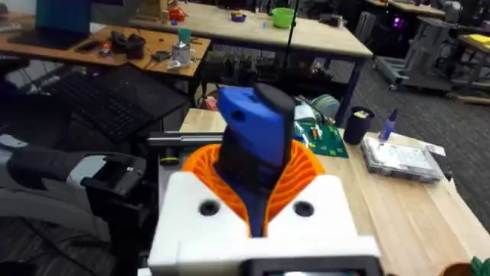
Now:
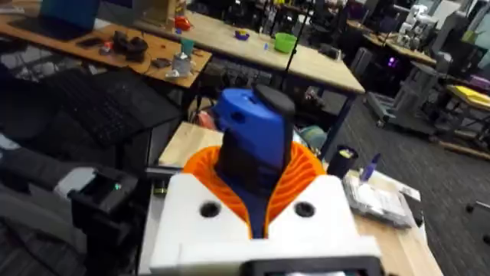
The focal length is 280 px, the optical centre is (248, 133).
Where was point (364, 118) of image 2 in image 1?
[375, 84]
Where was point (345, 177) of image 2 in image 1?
[363, 140]
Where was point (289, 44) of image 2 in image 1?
[287, 17]
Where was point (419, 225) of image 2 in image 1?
[448, 178]
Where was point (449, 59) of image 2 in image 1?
[458, 7]
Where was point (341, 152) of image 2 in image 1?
[355, 113]
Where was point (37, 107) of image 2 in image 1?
[50, 118]
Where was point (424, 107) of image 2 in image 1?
[438, 63]
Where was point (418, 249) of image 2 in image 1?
[450, 202]
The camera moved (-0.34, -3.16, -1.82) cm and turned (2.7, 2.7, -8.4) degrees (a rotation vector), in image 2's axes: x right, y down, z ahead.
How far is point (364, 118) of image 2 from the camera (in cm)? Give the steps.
Same point in image 1: (375, 84)
Lens distortion: small
Without the rotation = (375, 84) rotated by (-2.7, -2.7, 8.4) degrees = (363, 116)
Parallax in y = 116 - 118 = -2 px, too small to triangulate
Depth by eye ≈ 382.7 cm
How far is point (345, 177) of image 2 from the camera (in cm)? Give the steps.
Same point in image 1: (363, 140)
Lens distortion: small
Without the rotation = (363, 140) rotated by (-2.7, -2.7, 8.4) degrees = (345, 168)
Parallax in y = 168 - 177 = -9 px, too small to triangulate
Depth by eye ≈ 88.3 cm
